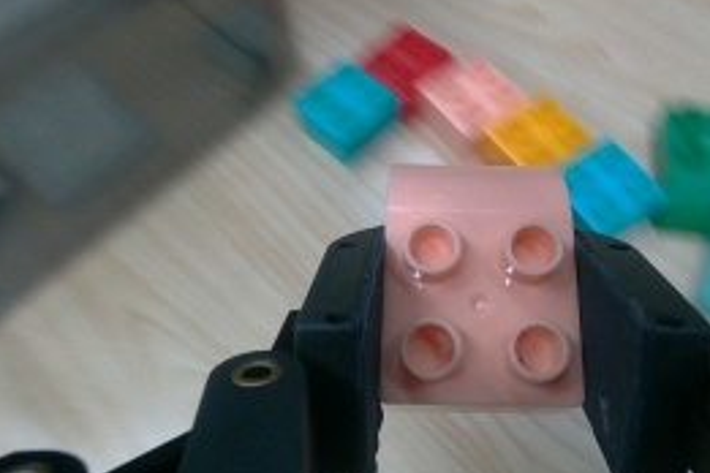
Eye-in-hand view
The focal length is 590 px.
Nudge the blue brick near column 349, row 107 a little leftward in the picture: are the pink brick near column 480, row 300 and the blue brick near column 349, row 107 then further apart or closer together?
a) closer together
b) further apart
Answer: b
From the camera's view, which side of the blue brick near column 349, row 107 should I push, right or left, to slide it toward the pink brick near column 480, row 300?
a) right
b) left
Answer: b
